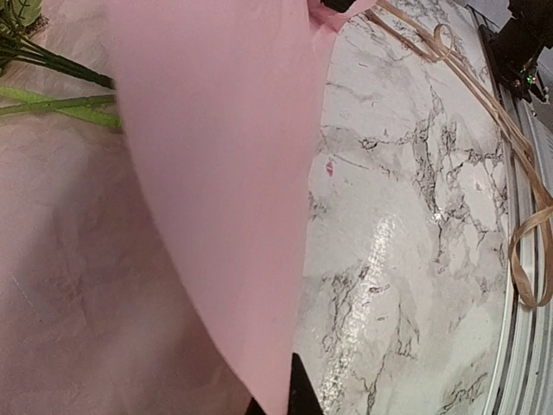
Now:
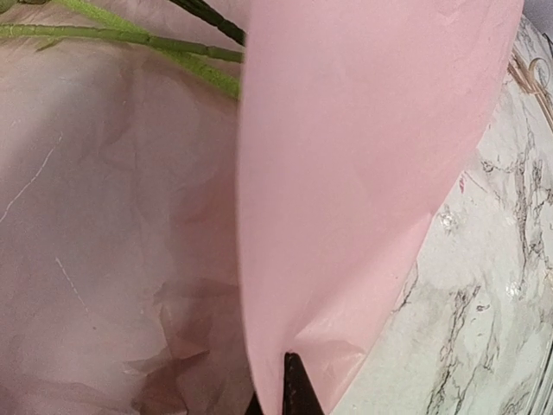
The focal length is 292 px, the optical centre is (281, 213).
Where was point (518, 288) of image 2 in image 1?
[435, 260]
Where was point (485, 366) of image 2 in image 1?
[399, 352]
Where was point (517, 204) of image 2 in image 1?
[418, 173]
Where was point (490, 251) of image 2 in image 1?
[379, 227]
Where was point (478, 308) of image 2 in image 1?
[371, 290]
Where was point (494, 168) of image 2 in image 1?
[379, 143]
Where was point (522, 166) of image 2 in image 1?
[424, 133]
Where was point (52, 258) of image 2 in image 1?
out of view
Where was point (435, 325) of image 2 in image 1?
[308, 314]
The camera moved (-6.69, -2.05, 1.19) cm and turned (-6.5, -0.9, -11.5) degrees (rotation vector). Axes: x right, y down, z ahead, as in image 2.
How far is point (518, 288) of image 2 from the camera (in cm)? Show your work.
In image 1: (435, 260)
Lens distortion: too large to triangulate
Depth ~ 14.0 cm
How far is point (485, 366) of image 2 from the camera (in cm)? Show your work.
In image 1: (399, 352)
Lens distortion: too large to triangulate
Depth ~ 12.1 cm
